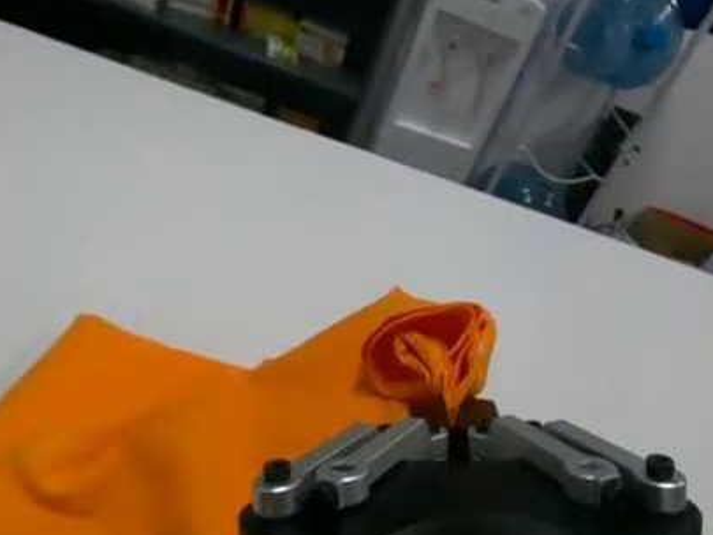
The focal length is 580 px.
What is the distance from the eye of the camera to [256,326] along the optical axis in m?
0.382

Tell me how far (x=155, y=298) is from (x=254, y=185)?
0.162 m

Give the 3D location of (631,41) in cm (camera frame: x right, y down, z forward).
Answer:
(69.0, -56.8, 137.8)

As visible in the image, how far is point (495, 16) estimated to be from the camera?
143.3 cm

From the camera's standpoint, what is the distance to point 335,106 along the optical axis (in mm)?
1905

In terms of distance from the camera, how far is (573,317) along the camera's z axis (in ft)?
1.662

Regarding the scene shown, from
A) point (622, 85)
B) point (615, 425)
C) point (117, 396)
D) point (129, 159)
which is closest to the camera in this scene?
point (117, 396)

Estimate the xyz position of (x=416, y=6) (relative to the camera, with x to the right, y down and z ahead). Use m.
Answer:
(0.165, -0.708, 1.555)

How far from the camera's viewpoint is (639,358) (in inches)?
19.42

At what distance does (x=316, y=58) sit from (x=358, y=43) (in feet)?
0.531

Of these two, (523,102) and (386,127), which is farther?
(523,102)

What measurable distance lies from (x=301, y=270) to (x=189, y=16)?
4.902 feet

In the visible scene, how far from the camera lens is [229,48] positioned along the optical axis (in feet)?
5.286

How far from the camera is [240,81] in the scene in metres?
1.901

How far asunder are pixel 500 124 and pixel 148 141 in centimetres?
169.9

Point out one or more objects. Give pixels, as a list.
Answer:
- rolled-up orange tuft (430, 349)

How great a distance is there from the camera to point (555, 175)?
2.044 meters

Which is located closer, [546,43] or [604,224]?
[546,43]
